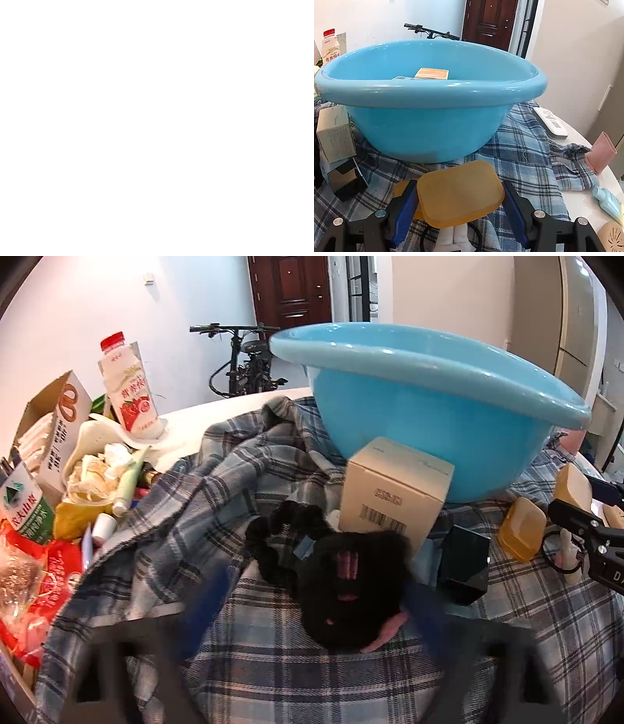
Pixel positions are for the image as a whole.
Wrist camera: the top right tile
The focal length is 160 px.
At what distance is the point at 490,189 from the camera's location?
0.324 feet

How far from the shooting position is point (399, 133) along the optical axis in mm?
124

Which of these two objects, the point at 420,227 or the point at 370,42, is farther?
the point at 370,42

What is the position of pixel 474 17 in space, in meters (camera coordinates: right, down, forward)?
(0.181, -2.643, 3.106)

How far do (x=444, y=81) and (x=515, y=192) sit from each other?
0.08m

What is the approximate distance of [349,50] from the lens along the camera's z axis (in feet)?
2.40

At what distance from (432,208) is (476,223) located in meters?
0.06

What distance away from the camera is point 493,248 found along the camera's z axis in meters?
0.10

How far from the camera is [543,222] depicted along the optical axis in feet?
0.20

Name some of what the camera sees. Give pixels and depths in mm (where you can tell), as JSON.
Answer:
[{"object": "white hair tie", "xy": [452, 247]}, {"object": "beige round lid", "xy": [614, 244]}, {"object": "remote", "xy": [550, 123], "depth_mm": 292}, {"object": "light blue bottle", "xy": [609, 203]}, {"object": "blue plastic basin", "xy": [430, 123], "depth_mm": 117}, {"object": "small box", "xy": [432, 73], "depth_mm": 271}]

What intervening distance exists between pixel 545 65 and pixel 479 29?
9.086 ft

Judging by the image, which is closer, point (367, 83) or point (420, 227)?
point (367, 83)

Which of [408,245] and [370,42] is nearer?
[408,245]

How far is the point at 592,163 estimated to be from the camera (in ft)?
0.73

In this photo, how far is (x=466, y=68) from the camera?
0.31m

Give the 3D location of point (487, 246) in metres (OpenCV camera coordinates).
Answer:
(0.018, 0.102, 0.104)

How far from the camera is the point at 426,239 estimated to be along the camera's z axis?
113mm

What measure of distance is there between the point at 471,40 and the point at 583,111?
309.8cm
